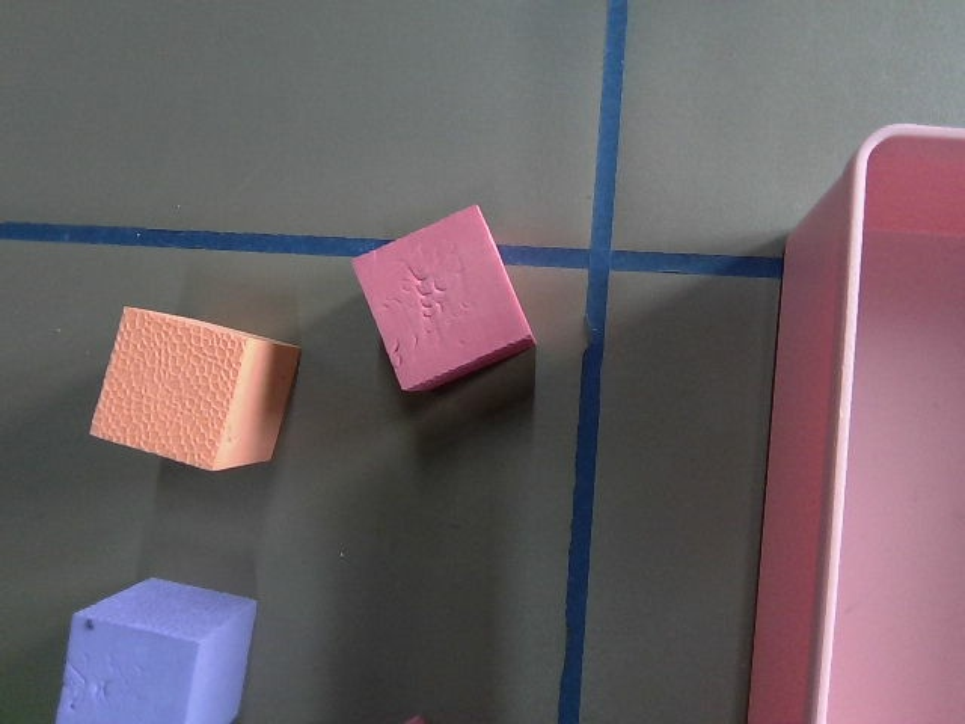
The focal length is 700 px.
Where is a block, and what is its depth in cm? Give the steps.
Position in the image: (441, 297)
Edge pixels: (379, 328), (507, 274)
Size in the image = √((507 - 379)² + (328 - 274)²) = 139 px
Actual size ≈ 5.9 cm
Depth = focal length · actual size / size in the image = 700 · 5.9 / 139 = 29.7 cm
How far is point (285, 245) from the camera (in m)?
0.366
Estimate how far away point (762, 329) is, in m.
0.337
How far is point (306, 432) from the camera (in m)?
0.360
